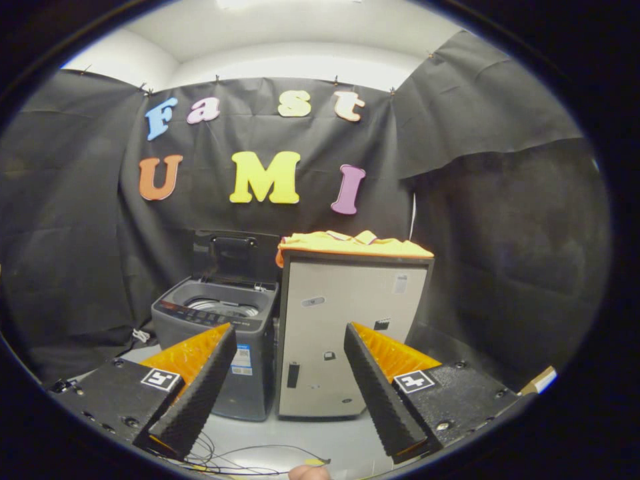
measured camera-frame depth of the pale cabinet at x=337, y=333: 53.1 cm
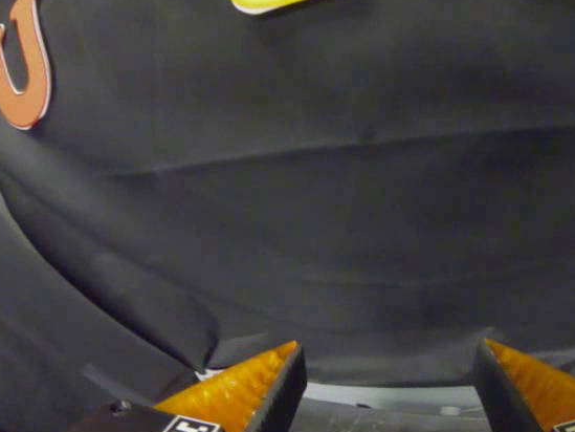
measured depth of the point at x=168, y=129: 39.6 cm
